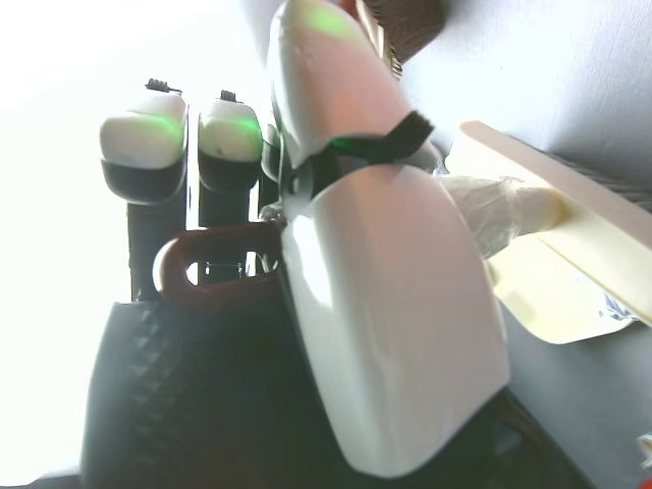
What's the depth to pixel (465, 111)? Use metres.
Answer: 0.263 m
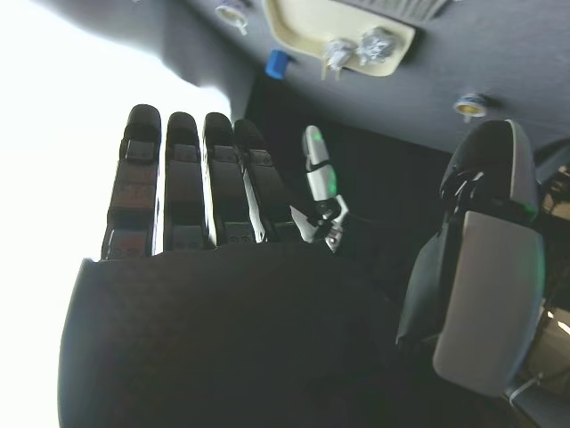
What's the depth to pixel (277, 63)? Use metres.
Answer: 0.510 m
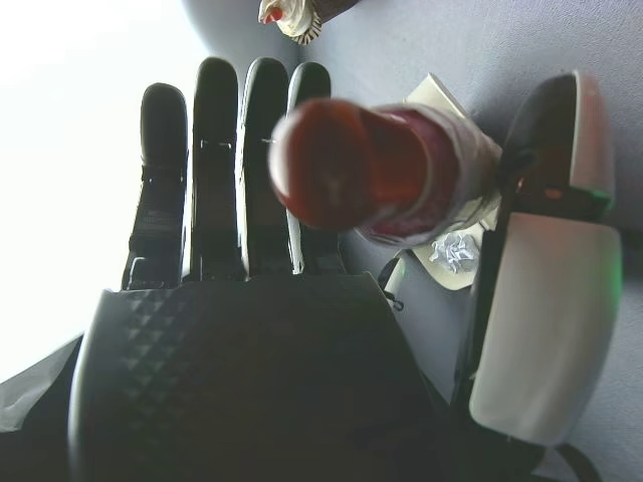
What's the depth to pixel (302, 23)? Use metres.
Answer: 0.240 m
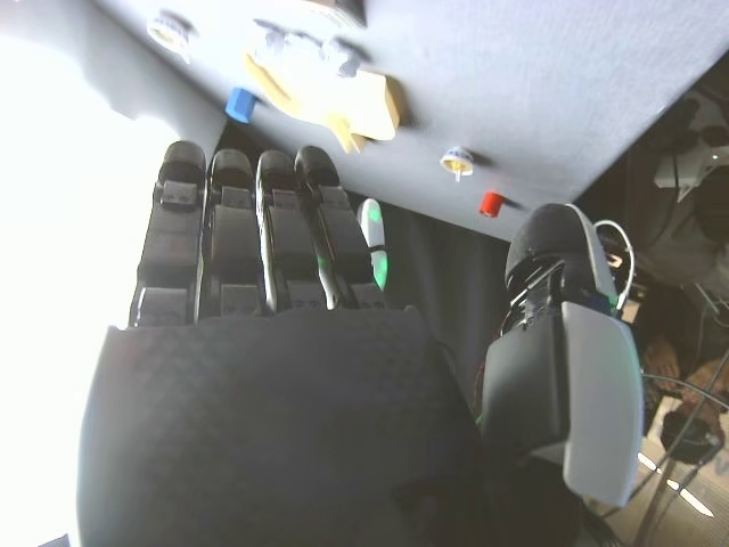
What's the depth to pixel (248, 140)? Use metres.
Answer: 0.763 m
